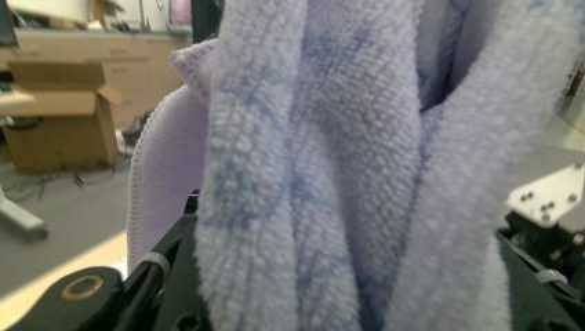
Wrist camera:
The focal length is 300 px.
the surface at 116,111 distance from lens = 2.4 m
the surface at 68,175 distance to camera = 1.9 m
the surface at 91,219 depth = 1.5 m
